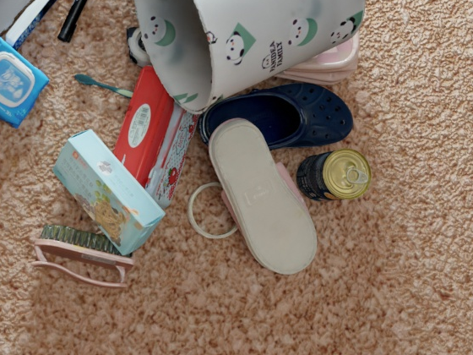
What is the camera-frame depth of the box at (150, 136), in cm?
117.4
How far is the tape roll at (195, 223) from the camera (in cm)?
118.9
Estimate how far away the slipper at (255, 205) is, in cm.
116.2
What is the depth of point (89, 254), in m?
1.09
